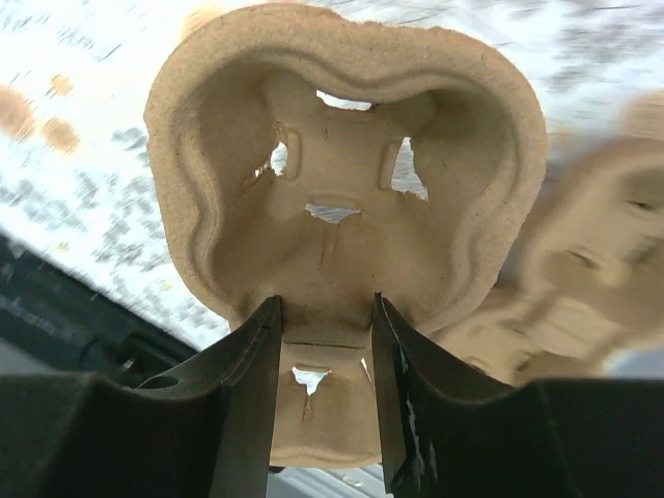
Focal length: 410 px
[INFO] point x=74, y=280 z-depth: 36.6 cm.
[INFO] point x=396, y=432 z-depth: 9.1 cm.
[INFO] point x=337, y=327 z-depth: 15.2 cm.
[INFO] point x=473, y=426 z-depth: 4.7 cm.
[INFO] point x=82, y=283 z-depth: 36.7 cm.
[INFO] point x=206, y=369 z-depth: 8.2 cm.
